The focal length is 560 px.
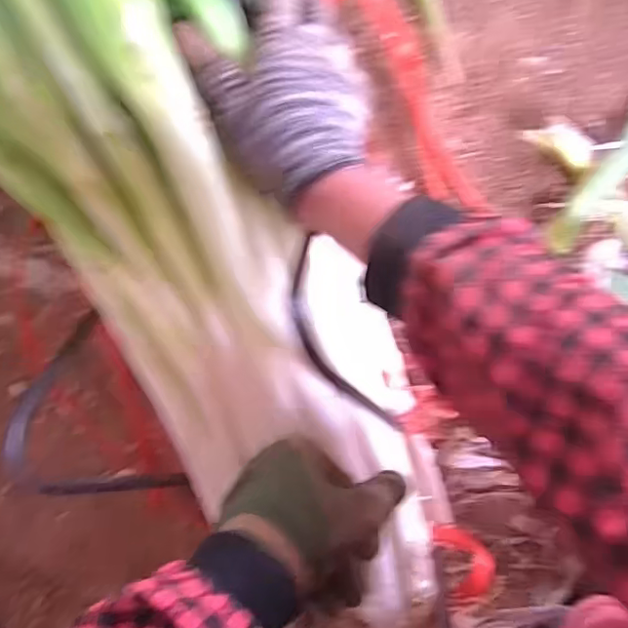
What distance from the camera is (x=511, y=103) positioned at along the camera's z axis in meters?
0.42

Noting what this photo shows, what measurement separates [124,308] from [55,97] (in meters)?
0.13

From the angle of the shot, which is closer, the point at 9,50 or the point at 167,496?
the point at 9,50

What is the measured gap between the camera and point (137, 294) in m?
0.37

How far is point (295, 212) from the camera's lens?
32.8 centimetres

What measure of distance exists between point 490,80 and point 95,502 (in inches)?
19.91

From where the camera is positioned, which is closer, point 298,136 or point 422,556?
point 298,136

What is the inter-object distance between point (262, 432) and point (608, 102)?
0.35m

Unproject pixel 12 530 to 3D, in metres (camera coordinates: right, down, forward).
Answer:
(-0.271, 0.197, 0.562)

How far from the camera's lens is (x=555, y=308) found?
0.23 metres

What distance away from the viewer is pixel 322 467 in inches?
14.07

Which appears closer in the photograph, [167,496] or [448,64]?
[448,64]

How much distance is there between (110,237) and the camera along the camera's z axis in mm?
352

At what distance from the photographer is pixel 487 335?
9.33 inches

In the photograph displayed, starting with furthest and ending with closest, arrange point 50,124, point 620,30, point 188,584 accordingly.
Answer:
point 620,30
point 50,124
point 188,584

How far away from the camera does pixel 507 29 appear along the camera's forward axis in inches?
16.05

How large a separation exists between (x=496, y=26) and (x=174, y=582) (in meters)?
0.42

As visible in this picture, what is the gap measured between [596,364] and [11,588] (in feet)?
1.89

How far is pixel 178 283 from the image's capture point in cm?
36.2

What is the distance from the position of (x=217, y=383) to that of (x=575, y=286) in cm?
23.7

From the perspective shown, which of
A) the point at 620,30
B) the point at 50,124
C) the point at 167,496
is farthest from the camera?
the point at 167,496

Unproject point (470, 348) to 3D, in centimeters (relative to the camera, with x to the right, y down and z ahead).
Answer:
(7.0, 1.5, 24.3)

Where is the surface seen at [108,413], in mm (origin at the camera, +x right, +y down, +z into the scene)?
(-176, 87, 527)
